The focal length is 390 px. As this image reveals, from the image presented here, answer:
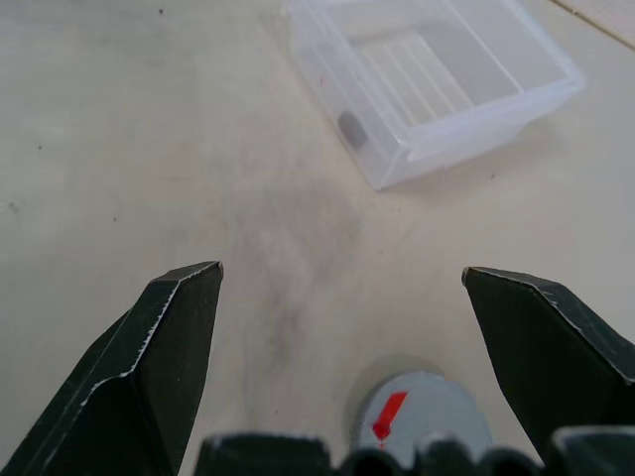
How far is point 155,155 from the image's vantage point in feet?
0.557

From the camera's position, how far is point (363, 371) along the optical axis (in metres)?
0.147

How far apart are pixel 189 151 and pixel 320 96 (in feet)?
0.230

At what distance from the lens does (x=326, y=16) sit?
162 millimetres

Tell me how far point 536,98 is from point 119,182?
0.176 m

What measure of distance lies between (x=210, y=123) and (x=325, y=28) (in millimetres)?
66

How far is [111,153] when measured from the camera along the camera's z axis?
0.546ft

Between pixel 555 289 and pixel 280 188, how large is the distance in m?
0.121

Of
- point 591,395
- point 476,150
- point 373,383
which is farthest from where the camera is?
point 476,150

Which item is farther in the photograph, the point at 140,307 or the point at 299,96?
the point at 299,96

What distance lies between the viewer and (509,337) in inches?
3.28

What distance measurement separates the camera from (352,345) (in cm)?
15.1

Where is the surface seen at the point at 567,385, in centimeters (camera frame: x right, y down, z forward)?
(4.4, 2.5, 6.7)

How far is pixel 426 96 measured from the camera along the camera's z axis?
211mm

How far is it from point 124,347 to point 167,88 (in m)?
0.158

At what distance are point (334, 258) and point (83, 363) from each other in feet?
0.377

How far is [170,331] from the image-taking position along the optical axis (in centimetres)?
6.8

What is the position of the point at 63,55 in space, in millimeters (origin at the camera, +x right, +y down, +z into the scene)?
(-118, -87, 184)

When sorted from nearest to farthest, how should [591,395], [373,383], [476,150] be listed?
1. [591,395]
2. [373,383]
3. [476,150]

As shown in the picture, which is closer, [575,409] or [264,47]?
[575,409]

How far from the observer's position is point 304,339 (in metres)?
0.149

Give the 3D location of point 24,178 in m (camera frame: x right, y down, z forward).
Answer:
(-0.115, -0.024, 0.155)
